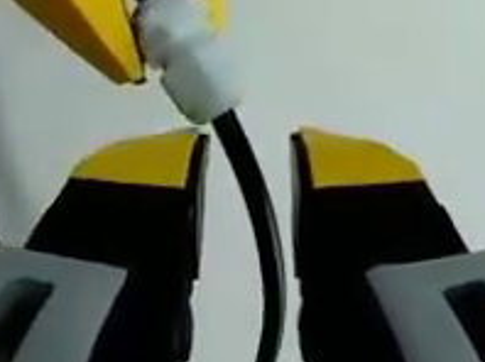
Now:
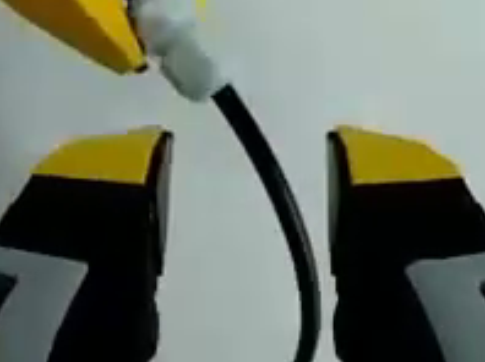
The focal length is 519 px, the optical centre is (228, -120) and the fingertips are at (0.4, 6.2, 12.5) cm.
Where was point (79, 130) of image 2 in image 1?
[102, 129]
